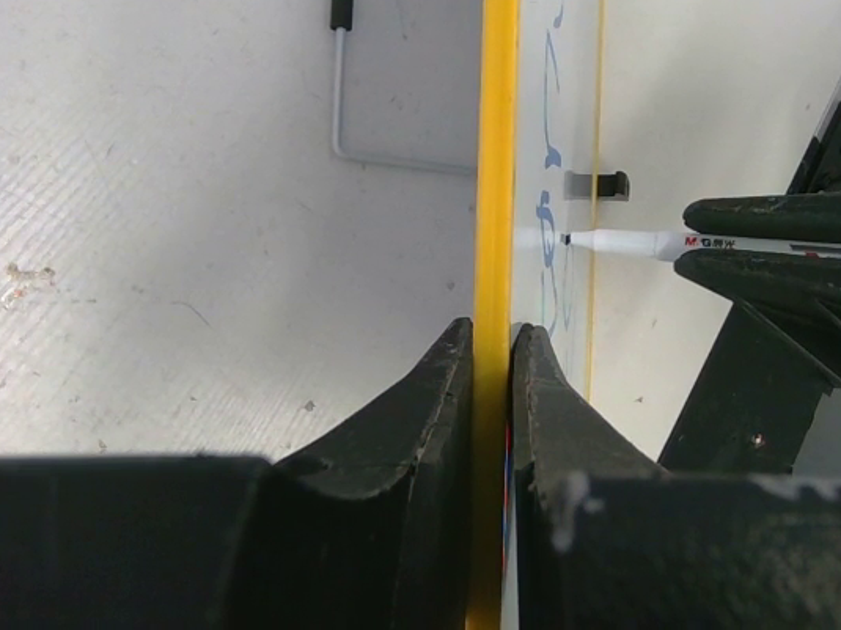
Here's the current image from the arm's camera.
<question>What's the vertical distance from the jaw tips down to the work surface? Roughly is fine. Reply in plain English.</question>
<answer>The drop is 20 cm.</answer>
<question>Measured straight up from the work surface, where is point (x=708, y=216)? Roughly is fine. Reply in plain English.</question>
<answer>It's 19 cm up.</answer>
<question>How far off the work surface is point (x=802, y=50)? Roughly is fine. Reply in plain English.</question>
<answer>It's 0 cm up.</answer>
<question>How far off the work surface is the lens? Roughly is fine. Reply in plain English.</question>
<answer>It's 33 cm up.</answer>
